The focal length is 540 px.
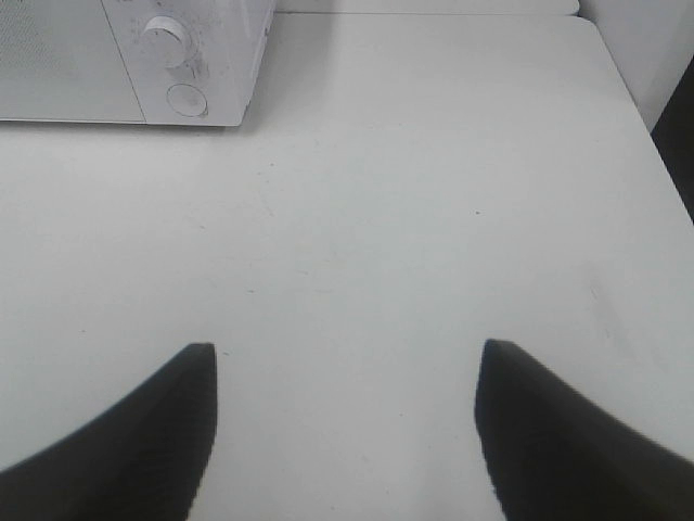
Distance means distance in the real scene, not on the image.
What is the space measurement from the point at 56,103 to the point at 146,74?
0.103m

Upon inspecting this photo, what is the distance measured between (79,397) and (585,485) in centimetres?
36.9

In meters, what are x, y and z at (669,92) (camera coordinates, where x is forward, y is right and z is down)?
(0.553, 0.325, -0.150)

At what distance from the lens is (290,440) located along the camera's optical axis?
1.141 feet

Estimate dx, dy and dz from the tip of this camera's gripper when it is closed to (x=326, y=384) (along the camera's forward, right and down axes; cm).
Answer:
(25.1, -1.4, 6.7)

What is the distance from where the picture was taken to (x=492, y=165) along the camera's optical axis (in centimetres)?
51.1

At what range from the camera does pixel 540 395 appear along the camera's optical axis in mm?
92

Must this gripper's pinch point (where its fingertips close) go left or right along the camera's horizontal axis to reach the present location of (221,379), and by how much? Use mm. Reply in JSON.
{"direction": "left", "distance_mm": 87}

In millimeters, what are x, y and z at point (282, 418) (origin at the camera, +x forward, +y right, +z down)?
(357, -42, 116)

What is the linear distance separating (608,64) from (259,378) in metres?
0.520

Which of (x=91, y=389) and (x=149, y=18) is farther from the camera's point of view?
(x=149, y=18)

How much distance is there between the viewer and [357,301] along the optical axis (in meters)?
0.414

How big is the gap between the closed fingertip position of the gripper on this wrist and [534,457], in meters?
0.042

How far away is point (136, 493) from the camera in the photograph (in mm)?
77

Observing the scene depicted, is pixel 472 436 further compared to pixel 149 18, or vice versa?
pixel 149 18

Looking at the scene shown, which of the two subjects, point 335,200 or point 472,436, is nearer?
point 472,436

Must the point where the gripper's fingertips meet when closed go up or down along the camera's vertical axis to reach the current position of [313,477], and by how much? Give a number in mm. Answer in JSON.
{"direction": "down", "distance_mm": 113}

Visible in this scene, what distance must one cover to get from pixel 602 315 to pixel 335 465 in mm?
224

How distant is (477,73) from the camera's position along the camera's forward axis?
23.93 inches

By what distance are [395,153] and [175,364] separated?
0.438m

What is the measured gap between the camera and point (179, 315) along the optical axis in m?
0.407

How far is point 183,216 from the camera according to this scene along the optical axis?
47.1cm

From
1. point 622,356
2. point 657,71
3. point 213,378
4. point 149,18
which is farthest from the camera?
point 657,71

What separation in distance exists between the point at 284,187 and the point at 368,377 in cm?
19.9

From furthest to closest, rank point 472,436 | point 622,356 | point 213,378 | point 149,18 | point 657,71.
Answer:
point 657,71
point 149,18
point 622,356
point 472,436
point 213,378

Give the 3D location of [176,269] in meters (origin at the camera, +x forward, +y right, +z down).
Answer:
(0.434, -0.137, 0.023)

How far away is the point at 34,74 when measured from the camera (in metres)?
0.489
